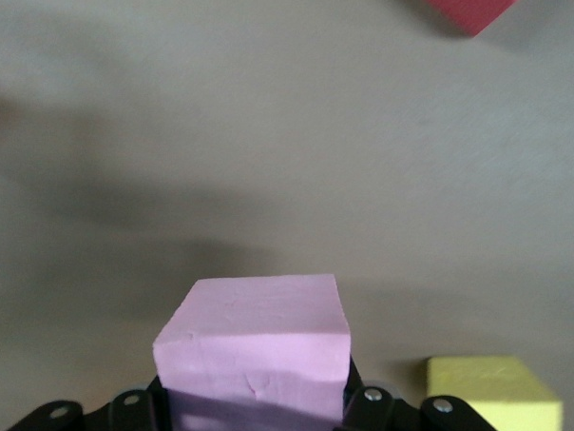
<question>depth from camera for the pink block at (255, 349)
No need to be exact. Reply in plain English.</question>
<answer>I'd estimate 11 centimetres.</answer>
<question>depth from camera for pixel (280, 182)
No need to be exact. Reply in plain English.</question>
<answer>I'd estimate 28 centimetres.</answer>
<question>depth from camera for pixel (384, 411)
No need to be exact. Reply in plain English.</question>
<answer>I'd estimate 10 centimetres.</answer>
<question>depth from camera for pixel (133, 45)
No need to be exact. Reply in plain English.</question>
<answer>I'd estimate 28 centimetres.</answer>
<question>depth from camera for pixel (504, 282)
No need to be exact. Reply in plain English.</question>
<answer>I'd estimate 28 centimetres.</answer>
